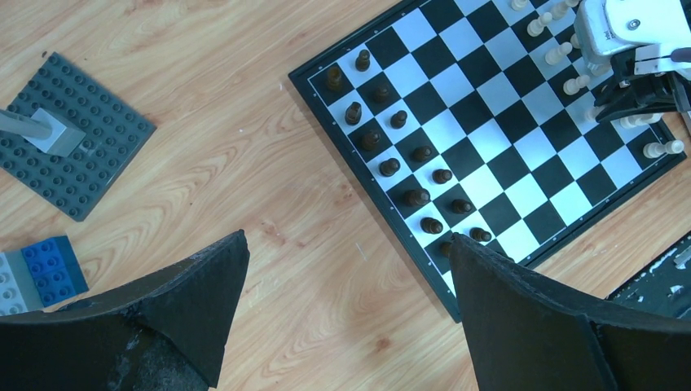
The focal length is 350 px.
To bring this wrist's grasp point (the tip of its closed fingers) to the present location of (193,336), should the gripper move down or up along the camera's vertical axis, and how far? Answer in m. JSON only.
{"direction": "down", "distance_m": 0.021}

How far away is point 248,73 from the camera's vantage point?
0.384 m

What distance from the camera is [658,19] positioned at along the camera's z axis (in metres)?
0.200

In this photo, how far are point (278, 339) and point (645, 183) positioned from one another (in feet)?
1.432

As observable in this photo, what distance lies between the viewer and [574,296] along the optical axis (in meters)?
0.085

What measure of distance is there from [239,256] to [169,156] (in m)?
0.294

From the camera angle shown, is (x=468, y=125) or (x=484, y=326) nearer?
(x=484, y=326)

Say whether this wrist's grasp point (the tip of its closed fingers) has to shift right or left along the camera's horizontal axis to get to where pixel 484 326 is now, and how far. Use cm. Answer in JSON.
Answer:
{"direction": "right", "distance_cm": 4.4}

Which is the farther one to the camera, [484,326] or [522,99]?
[522,99]

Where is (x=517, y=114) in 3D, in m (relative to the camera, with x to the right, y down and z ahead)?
(0.178, -0.091, 0.377)

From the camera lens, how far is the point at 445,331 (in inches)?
15.35

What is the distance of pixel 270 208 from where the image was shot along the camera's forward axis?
15.06 inches

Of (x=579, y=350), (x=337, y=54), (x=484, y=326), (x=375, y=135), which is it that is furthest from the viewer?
(x=337, y=54)

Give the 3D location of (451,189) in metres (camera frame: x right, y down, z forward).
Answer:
(0.105, -0.010, 0.372)

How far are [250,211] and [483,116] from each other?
0.270 metres

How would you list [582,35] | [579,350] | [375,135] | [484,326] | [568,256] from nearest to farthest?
[579,350]
[484,326]
[582,35]
[375,135]
[568,256]

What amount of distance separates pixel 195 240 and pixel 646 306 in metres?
0.515

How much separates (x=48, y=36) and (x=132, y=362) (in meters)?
0.463

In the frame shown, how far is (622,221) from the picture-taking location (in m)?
0.403

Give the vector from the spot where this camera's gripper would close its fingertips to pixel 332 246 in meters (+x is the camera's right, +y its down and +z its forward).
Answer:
(-0.019, 0.034, 0.236)

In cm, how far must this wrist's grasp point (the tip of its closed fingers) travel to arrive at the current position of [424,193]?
18.3

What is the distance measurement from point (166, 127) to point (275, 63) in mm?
137

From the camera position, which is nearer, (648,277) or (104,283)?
(104,283)

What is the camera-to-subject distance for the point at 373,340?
0.386 metres

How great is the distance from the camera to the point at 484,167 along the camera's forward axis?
0.374 metres

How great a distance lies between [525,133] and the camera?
37.7 cm

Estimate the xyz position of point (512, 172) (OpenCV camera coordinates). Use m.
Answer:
(0.171, -0.028, 0.376)
